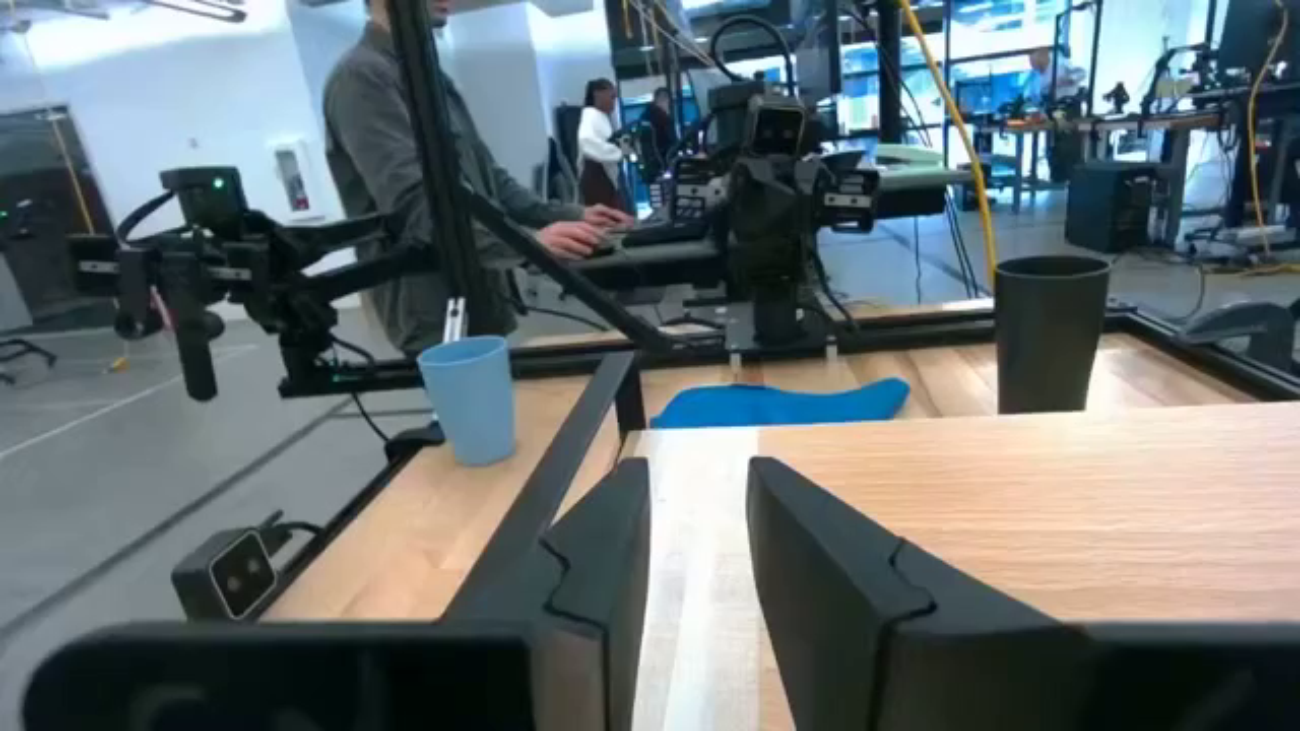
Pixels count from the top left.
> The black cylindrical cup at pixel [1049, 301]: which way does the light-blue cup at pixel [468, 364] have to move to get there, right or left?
Right
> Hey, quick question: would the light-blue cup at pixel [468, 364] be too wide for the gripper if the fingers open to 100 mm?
Nope
